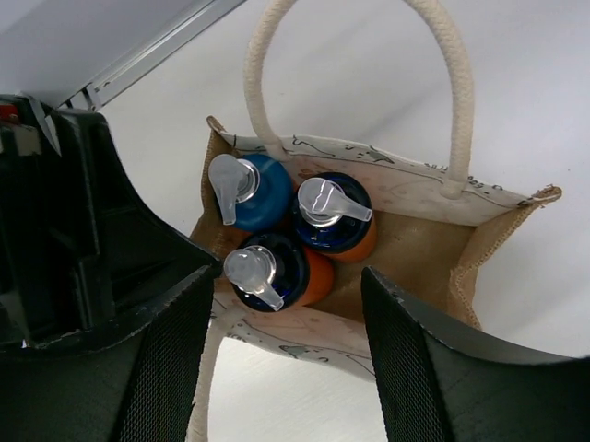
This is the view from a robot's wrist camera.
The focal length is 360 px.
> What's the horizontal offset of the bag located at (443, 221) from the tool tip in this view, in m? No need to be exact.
Centering the tool tip on the bag located at (443, 221) calls for a sideways translation of 0.14 meters to the right.
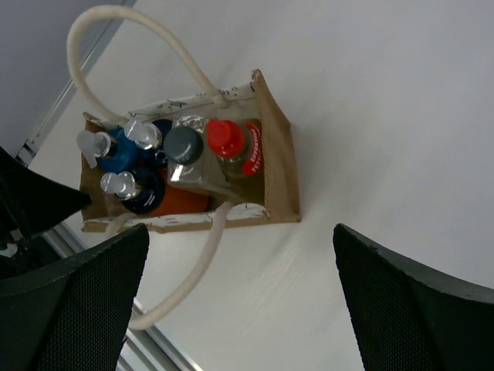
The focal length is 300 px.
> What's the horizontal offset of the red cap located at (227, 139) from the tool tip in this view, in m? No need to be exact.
Centering the tool tip on the red cap located at (227, 139) calls for a sideways translation of 0.01 meters to the left.
